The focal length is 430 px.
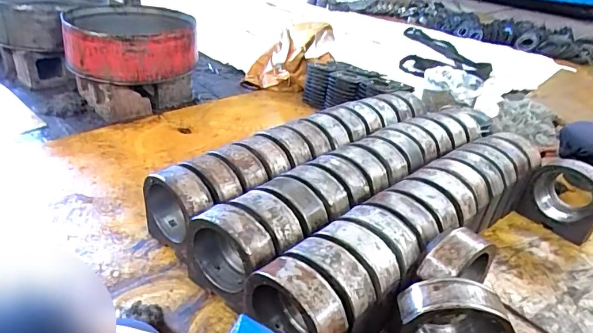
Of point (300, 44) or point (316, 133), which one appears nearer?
point (316, 133)

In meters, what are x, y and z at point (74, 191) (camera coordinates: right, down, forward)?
(-0.726, 0.081, 1.398)

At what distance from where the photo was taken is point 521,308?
3.784 feet

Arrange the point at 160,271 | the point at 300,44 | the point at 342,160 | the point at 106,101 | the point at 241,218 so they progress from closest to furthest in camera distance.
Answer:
the point at 241,218
the point at 160,271
the point at 342,160
the point at 106,101
the point at 300,44

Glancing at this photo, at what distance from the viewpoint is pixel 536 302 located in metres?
1.179

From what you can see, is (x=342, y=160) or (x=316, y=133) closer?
(x=342, y=160)

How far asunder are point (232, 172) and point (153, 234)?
30.0 cm

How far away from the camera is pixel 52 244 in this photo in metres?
1.207

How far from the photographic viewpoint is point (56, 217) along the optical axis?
1288 millimetres

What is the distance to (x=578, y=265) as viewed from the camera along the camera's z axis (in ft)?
4.336

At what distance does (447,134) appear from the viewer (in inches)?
61.41

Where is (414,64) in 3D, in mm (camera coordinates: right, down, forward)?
(737, -639, 2736)

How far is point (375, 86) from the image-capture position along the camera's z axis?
192.5cm

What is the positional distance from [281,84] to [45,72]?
106.9 cm

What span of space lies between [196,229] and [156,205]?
0.212m

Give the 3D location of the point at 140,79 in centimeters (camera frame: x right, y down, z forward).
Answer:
(-60.8, -34.0, 167.6)

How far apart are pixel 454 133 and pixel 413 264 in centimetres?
75.3

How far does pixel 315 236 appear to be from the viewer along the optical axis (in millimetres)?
1007

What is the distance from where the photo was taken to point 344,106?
5.262 feet

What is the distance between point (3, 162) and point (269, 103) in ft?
3.697

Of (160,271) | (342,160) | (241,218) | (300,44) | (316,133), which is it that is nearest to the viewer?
(241,218)

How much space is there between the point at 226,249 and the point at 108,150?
2.540 ft

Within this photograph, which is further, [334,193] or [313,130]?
[313,130]
